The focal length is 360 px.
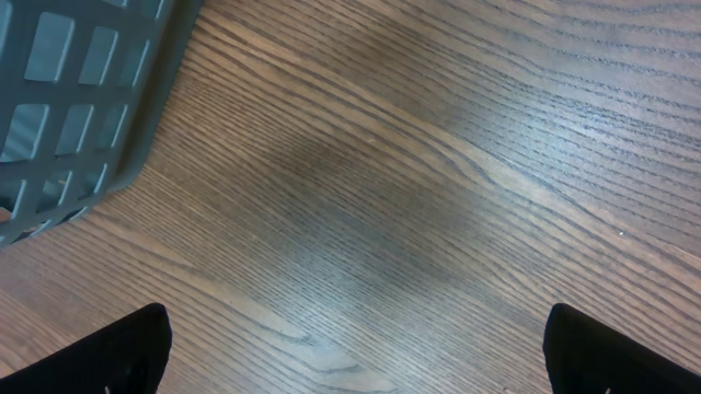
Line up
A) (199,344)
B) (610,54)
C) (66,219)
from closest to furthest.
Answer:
(610,54) < (66,219) < (199,344)

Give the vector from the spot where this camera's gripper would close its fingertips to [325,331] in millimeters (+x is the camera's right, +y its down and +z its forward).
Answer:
(-17, 58, 150)

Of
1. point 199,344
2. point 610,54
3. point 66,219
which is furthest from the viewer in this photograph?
point 199,344

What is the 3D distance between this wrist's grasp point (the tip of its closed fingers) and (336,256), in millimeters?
138

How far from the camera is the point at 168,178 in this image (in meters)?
0.250

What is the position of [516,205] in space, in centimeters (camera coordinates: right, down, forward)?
(9.4, 0.4, 20.3)

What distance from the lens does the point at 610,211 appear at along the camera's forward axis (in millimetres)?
193

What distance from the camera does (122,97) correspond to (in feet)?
0.605

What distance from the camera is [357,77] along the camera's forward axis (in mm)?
209

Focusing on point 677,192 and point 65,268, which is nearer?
point 677,192

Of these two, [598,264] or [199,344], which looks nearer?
[598,264]

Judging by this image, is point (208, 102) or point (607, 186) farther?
point (208, 102)

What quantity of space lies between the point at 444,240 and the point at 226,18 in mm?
192

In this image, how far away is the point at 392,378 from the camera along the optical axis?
24.2 cm

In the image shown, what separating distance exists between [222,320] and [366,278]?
0.116 meters

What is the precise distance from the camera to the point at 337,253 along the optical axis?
23.2 cm

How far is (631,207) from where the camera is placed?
0.626 ft

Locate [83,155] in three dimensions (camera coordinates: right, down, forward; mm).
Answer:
(-138, -22, 181)

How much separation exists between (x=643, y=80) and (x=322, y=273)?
0.209 meters

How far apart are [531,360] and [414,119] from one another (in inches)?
6.49

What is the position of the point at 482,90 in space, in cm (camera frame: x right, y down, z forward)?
(7.2, -6.0, 19.6)

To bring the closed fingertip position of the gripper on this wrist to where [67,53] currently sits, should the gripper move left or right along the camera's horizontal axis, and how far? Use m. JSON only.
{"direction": "left", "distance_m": 0.114}

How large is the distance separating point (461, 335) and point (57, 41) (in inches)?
12.57

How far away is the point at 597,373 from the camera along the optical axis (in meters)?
0.069

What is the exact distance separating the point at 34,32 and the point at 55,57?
0.133 metres

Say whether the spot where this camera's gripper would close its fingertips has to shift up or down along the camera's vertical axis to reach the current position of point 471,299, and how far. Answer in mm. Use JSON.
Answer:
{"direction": "down", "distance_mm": 29}

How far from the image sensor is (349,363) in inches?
9.70
